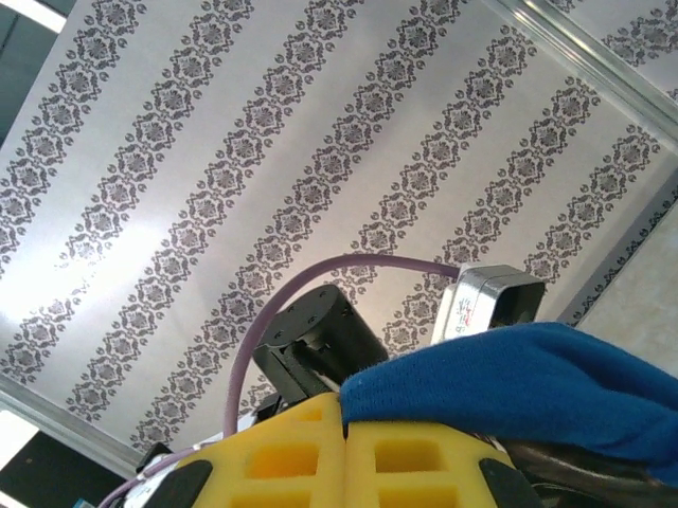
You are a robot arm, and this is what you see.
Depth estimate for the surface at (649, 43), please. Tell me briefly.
In this image, the depth of the surface at (649, 43) is roughly 57.1 cm.
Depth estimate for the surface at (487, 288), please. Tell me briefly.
In this image, the depth of the surface at (487, 288) is roughly 19.8 cm.
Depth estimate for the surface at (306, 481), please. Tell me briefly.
In this image, the depth of the surface at (306, 481) is roughly 5.9 cm.
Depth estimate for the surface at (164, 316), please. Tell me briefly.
In this image, the depth of the surface at (164, 316) is roughly 73.6 cm.
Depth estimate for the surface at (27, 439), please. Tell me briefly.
In this image, the depth of the surface at (27, 439) is roughly 90.3 cm.
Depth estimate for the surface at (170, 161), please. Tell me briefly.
In this image, the depth of the surface at (170, 161) is roughly 68.3 cm.
